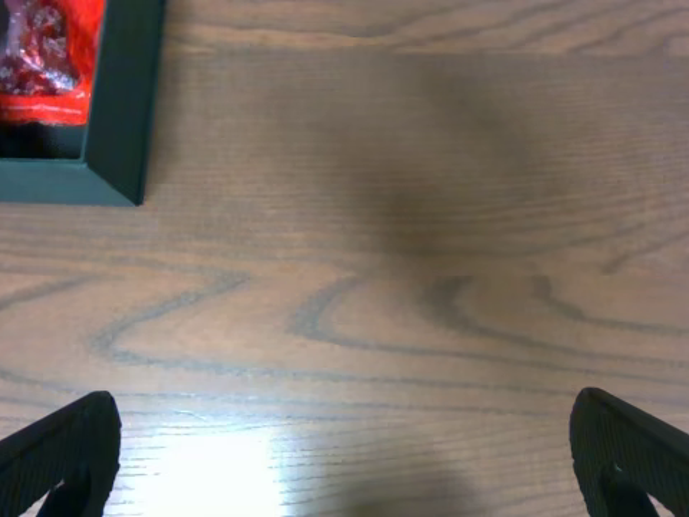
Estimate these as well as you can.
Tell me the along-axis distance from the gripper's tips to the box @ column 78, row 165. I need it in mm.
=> 175 millimeters
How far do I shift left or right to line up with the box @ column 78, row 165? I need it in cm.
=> Left 14.1 centimeters
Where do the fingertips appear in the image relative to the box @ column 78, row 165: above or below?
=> Below
